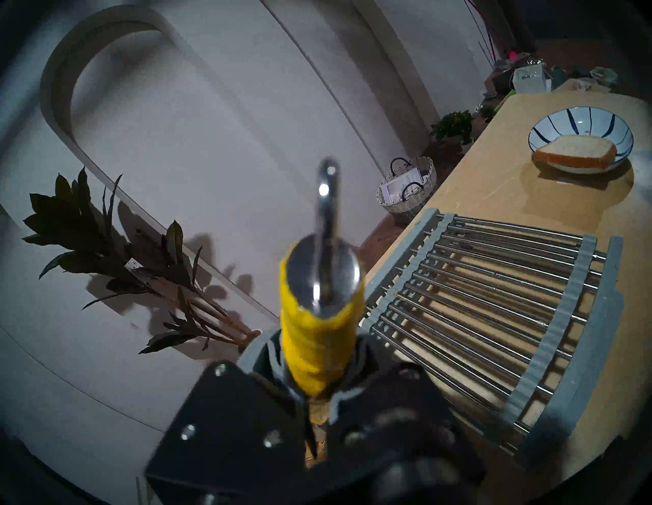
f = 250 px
Range to the point at x=191, y=220? Round it. -> Approximately 5 ft.
Say the depth of the point at x=428, y=51. Round it. -> Around 6 ft.
Can you tell how far the point at x=439, y=100 is from the camera? Round it. -> The camera is 6 ft from the point at x=439, y=100.
